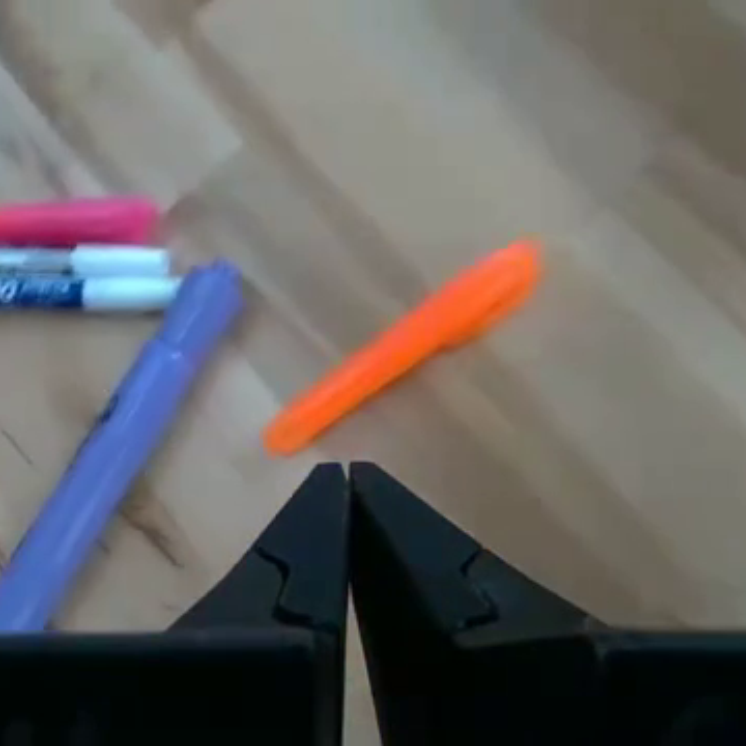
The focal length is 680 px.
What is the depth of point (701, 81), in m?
0.18
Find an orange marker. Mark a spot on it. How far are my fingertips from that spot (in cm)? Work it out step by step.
Where the fingertips would meet: at (351, 490), depth ≈ 10.9 cm
Orange marker: at (405, 345), depth ≈ 18.0 cm
Forward = object depth - fingertip depth = 18.0 - 10.9 = 7.1 cm
Right of the fingertips ≈ 2.1 cm
Down from the fingertips ≈ -2.7 cm
Distance = sqrt(forward^2 + right^2 + down^2) = sqrt(7.1^2 + 2.1^2 + (-2.7)^2) = 7.9 cm
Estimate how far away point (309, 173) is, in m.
0.20
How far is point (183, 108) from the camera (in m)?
0.22
